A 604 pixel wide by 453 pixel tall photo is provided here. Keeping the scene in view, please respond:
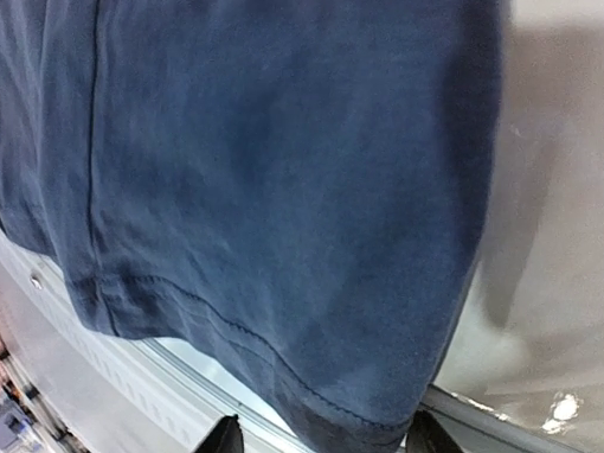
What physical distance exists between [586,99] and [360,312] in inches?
2.21

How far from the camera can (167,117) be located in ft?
0.287

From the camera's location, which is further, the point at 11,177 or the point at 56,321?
the point at 56,321

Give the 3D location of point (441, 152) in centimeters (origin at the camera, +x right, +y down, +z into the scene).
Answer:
(2.2, -1.2, 6.0)

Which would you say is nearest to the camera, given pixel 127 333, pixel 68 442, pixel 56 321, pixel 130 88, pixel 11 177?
pixel 130 88

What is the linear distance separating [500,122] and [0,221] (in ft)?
0.763

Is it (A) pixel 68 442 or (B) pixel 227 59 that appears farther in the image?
(A) pixel 68 442

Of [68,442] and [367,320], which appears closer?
[367,320]

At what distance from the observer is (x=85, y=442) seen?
1.688 ft

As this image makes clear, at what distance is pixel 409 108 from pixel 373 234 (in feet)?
0.074

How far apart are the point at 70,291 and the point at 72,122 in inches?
2.19

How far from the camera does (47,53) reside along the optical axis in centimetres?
8.8

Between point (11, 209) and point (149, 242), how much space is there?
12.1 centimetres

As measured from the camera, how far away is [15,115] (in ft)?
0.458

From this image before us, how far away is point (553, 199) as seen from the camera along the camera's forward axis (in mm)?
59

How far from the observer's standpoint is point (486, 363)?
0.262ft

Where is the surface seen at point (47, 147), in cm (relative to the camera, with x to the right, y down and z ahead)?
(-7.2, -2.2, 9.7)

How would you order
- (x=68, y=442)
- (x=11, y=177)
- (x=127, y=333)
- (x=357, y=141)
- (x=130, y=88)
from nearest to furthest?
(x=357, y=141) → (x=130, y=88) → (x=127, y=333) → (x=11, y=177) → (x=68, y=442)

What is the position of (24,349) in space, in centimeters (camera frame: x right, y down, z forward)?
(-36.7, 16.0, 42.9)

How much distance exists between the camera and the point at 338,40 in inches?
2.38

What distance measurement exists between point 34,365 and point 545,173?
0.573 meters

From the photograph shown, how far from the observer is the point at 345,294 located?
0.077 metres

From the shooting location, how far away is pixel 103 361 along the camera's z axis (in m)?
0.215
